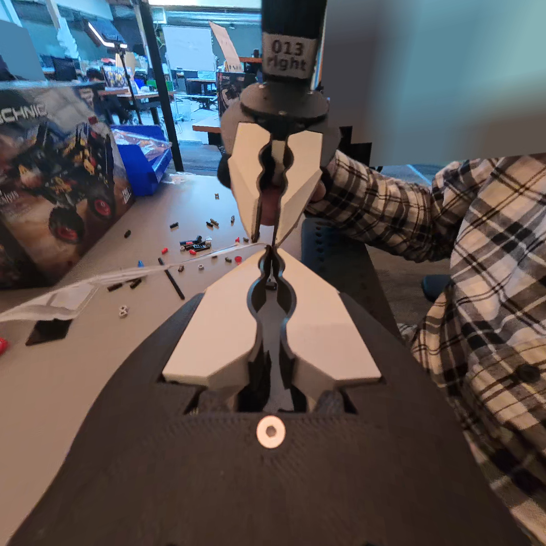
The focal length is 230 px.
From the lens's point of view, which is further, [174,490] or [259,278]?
[259,278]

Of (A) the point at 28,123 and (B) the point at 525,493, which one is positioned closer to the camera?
(B) the point at 525,493

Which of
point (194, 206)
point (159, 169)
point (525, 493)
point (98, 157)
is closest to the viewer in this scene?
point (525, 493)

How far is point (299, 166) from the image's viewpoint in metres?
0.15

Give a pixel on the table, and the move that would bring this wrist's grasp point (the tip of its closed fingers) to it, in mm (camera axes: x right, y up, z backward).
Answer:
(74, 384), offset (-174, -113, -48)

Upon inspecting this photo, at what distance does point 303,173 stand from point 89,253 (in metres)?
0.35

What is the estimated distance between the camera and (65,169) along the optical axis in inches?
11.87

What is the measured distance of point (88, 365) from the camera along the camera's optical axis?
21.4 centimetres

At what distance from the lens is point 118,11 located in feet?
15.86

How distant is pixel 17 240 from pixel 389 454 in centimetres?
36.2

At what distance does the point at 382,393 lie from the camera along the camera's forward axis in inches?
2.37

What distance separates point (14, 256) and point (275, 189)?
0.971 ft

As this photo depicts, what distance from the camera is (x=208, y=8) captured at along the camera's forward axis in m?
4.57

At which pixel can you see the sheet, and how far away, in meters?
(124, 273), 0.295 meters

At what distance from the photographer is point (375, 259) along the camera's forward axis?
1577mm

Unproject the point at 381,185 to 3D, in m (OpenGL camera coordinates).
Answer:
(0.150, 0.121, -0.317)

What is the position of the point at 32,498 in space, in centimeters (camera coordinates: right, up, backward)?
(-15.4, -14.4, -14.7)

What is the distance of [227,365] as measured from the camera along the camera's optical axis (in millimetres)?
67

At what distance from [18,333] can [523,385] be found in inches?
17.09
